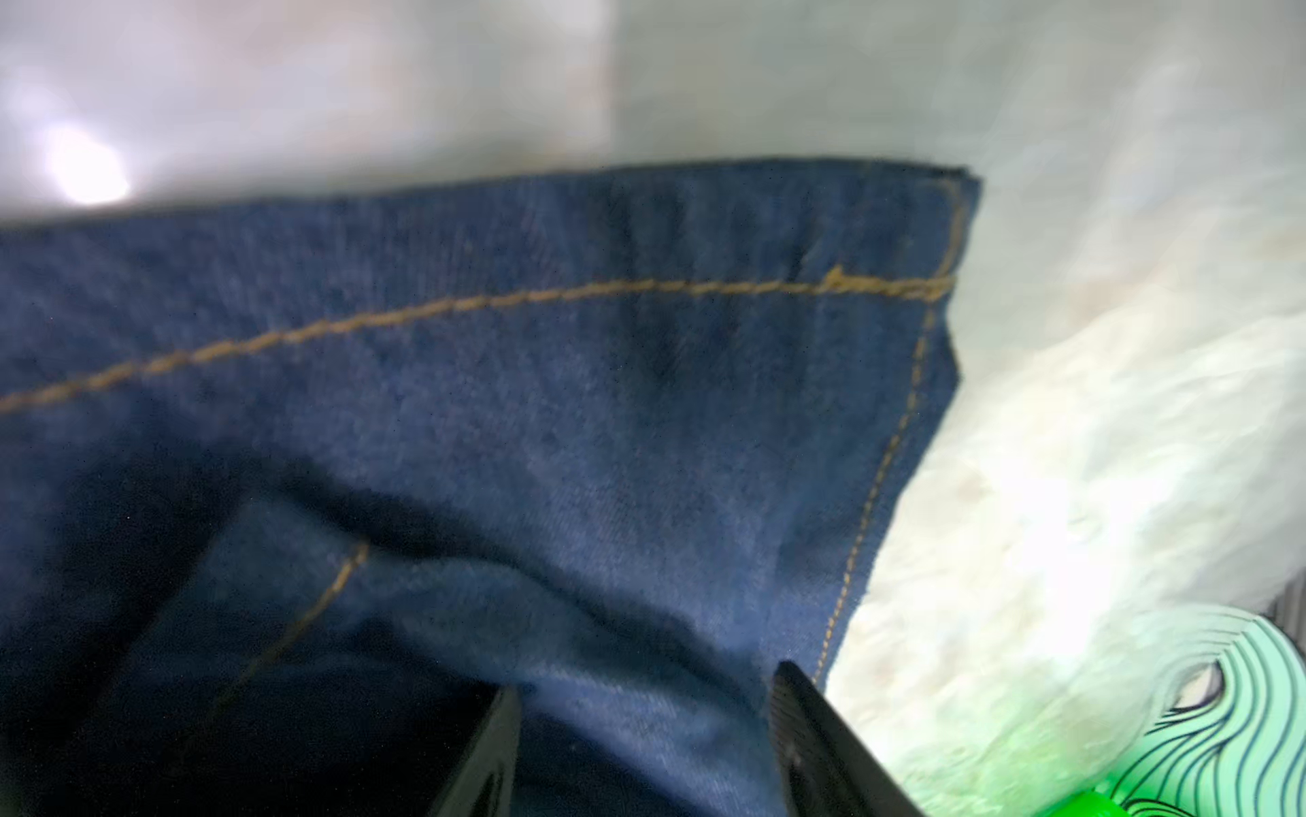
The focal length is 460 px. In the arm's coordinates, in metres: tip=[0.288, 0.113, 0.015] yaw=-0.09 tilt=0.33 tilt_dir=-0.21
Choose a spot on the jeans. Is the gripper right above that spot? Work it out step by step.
Jeans: pixel (682, 359)
Going straight down, the gripper lands at: (623, 637)
Error right in the picture ≈ 0.010 m
Error up in the picture ≈ 0.062 m
Picture right, in the arm's axes = (cos(yaw), sin(yaw)) = (cos(-0.09), sin(-0.09)) = (0.996, -0.090)
Picture up, in the arm's axes = (-sin(yaw), cos(yaw)) = (0.090, 0.996)
Move = error right × picture right + error up × picture up = 0.010 × (0.996, -0.090) + 0.062 × (0.090, 0.996) = (0.016, 0.061) m
Target = tip + move = (0.288, 0.113) + (0.016, 0.061) = (0.304, 0.174) m
Distance to move = √(0.016² + 0.061²) = 0.063 m
Lined up (within 0.02 m)? 0.063 ≥ 0.02, so no
